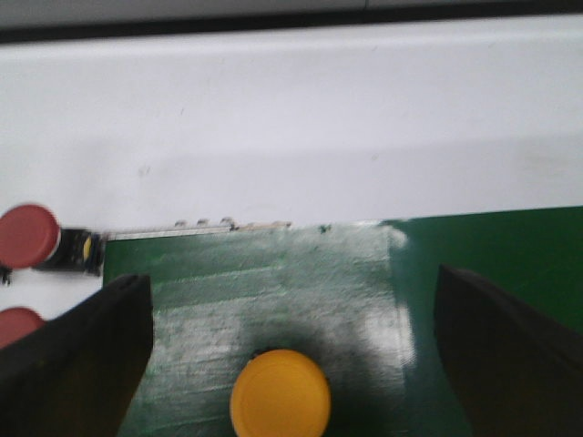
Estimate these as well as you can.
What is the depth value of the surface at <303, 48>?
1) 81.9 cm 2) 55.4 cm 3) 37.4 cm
3
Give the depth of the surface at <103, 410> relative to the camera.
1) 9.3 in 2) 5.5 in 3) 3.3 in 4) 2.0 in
3
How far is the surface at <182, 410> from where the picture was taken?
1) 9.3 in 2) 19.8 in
1
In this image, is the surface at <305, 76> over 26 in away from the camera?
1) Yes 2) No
2
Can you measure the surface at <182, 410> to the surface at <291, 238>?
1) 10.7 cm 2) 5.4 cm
1
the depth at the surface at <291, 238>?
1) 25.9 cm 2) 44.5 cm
1
